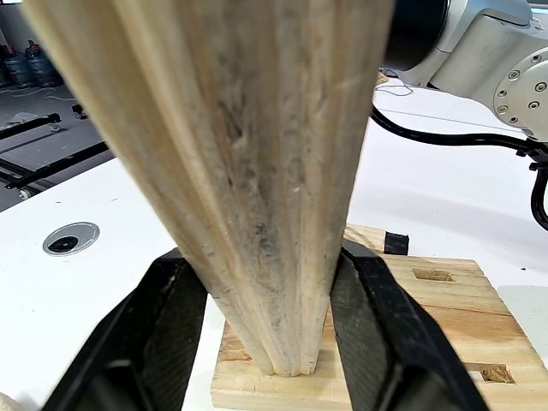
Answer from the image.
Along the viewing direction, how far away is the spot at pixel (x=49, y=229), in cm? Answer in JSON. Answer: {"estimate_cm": 30}
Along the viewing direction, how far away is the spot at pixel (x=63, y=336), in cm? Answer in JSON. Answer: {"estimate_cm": 21}
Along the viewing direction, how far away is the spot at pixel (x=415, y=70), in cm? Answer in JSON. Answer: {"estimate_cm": 18}
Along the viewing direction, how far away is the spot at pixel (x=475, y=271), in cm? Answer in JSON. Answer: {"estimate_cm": 19}
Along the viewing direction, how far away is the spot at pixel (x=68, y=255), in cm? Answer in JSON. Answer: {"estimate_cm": 27}
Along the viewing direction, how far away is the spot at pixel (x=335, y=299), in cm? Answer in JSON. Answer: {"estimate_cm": 8}
